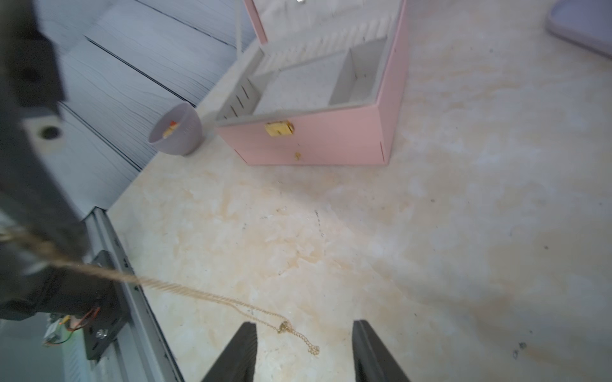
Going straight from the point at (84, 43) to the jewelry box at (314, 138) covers 600 mm.
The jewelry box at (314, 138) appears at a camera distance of 246 mm.
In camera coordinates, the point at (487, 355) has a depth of 141 mm.
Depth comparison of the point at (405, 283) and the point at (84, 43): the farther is the point at (84, 43).
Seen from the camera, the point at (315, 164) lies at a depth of 286 mm.
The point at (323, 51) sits 278 mm from the camera.
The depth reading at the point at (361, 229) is 218 mm.
